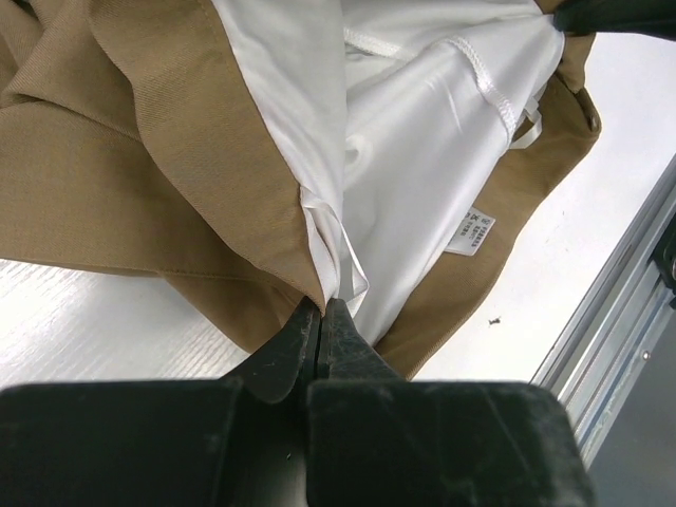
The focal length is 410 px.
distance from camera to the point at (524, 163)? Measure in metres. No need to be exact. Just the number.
0.26

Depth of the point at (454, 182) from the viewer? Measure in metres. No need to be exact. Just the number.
0.19

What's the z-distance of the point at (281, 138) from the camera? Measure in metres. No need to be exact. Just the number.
0.16

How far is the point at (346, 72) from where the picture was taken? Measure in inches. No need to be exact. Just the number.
7

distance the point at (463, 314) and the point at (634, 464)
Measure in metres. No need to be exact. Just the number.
0.40

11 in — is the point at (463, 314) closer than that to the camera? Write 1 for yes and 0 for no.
1

